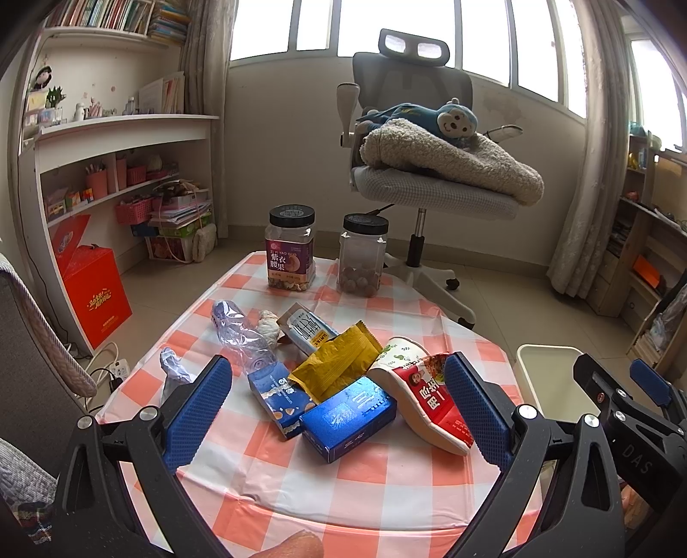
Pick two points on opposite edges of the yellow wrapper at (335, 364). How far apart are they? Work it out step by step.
True size ≈ 12.5 cm
Opposite edges: (304, 390), (373, 335)
Size in pixels = √((373 - 304)² + (390 - 335)²) = 88 px
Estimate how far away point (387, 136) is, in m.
0.54
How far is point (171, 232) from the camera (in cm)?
111.2
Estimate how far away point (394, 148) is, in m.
0.55
